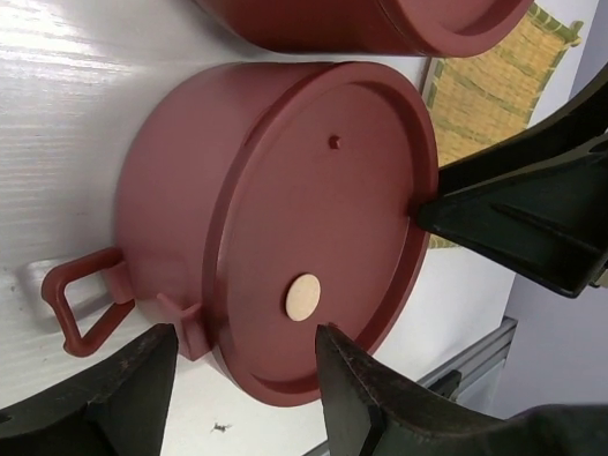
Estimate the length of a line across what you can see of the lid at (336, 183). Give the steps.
Real span: about 13.3 cm
Opposite edges: (254, 396), (383, 66)
Span in pixels = sqrt((383 - 254)^2 + (396 - 66)^2) = 354 px
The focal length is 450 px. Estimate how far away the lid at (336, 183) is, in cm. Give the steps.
Depth = focal length * real span / span in pixels = 450 * 13.3 / 354 = 16.9 cm
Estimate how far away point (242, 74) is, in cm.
16.4
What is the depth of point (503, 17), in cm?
15.6
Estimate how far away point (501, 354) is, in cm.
69.7
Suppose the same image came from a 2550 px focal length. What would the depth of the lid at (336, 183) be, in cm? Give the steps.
Depth = focal length * real span / span in pixels = 2550 * 13.3 / 354 = 95.8 cm
